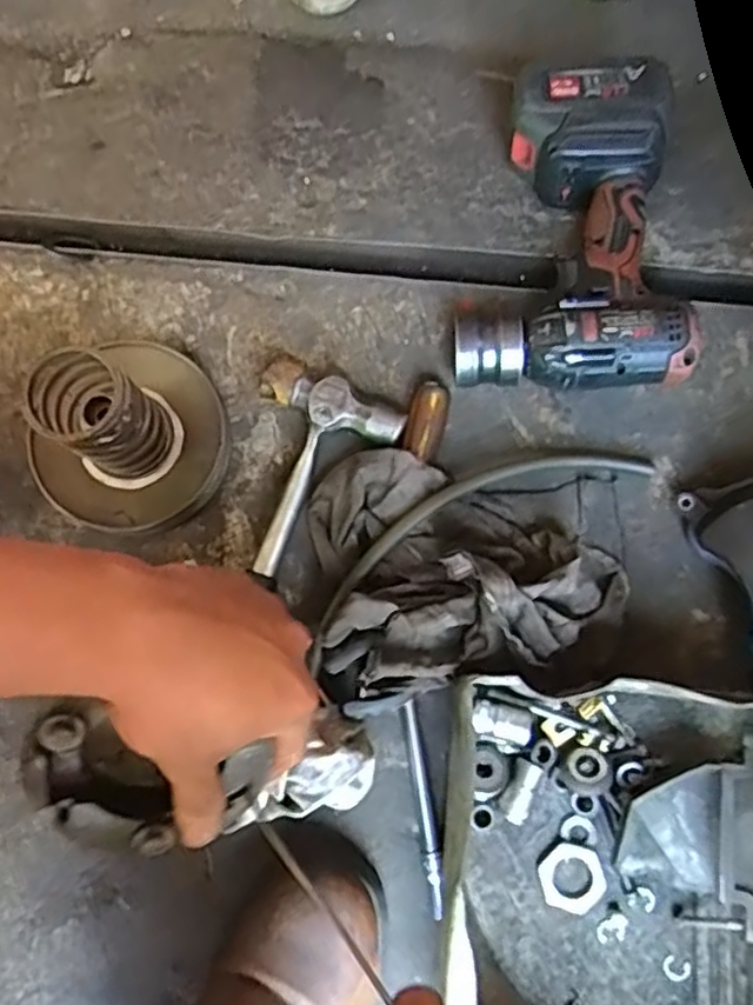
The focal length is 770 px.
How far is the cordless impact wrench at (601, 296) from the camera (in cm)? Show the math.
Edges: (580, 66), (580, 390)
Real span parallel to the image plane ~ 23.7 cm
Span in the image = 390 - 66 = 324 px
Distance from the camera = focal length * real span / span in the image = 770 * 23.7 / 324 = 56.3 cm
